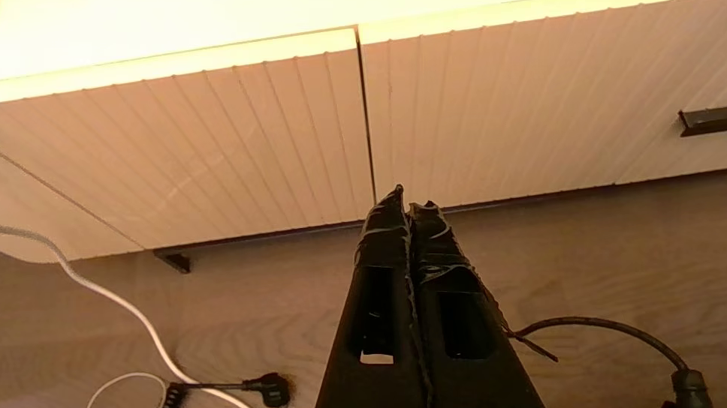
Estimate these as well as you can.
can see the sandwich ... no
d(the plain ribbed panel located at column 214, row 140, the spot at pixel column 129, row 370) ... 0.527 m
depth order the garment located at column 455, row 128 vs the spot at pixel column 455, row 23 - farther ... garment not found
